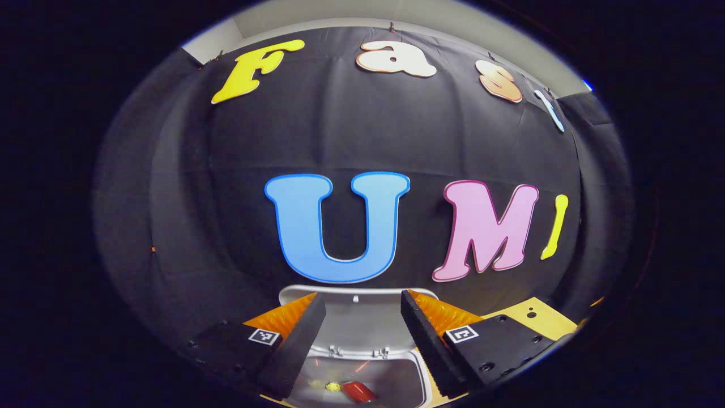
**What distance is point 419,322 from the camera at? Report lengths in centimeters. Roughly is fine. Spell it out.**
nine centimetres

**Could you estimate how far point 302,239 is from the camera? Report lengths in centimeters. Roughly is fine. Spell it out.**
forty-two centimetres

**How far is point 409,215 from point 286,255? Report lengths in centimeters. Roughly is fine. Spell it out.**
thirty-two centimetres

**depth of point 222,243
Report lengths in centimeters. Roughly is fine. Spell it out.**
forty-four centimetres

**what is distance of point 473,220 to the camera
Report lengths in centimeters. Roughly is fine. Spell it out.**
thirty-nine centimetres

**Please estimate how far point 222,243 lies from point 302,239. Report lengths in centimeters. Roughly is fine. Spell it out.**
thirty centimetres

